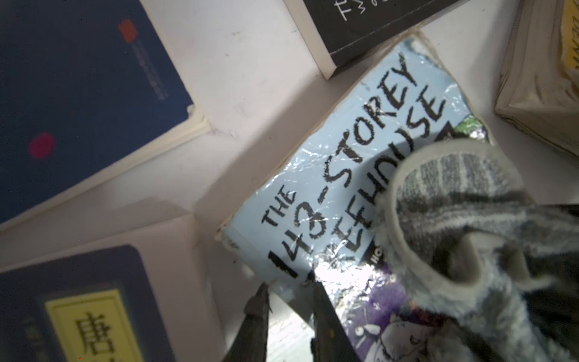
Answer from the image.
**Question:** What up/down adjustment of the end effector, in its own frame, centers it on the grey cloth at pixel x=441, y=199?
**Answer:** up by 3.7 centimeters

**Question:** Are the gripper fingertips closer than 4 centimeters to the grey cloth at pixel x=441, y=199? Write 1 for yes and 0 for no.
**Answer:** 0

